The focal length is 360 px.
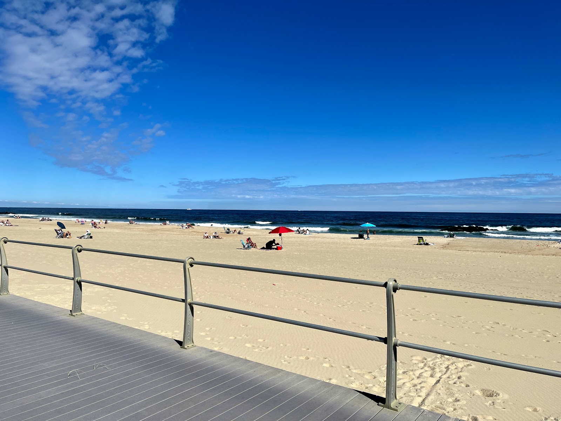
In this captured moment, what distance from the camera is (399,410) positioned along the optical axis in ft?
9.73

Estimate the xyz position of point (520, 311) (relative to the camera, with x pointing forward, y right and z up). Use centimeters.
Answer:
(877, 581, -243)

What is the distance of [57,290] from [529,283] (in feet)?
50.9

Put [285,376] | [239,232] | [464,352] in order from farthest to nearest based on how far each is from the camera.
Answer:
[239,232] → [464,352] → [285,376]

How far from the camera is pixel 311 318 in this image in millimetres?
7777

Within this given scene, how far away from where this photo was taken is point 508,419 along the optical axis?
399cm

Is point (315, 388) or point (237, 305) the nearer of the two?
point (315, 388)

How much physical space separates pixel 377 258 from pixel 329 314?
12641 millimetres

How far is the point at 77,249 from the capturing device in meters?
5.54

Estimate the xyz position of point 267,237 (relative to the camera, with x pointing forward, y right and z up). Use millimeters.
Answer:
(38156, -1384, -2823)

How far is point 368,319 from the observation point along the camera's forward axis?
774 cm

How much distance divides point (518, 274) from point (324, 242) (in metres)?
17.2

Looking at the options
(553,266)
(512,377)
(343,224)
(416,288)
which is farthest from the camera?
(343,224)

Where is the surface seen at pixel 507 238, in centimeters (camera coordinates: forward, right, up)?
(3975, 2493, -309)

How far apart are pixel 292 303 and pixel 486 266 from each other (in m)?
13.4

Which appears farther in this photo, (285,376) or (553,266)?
(553,266)

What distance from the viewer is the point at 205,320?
7.39 metres

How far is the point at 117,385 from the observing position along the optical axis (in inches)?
132

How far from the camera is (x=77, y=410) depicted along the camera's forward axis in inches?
115

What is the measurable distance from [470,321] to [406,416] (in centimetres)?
594

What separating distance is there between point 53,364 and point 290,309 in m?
5.31

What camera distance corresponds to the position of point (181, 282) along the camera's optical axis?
11.0m

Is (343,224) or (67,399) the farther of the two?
(343,224)
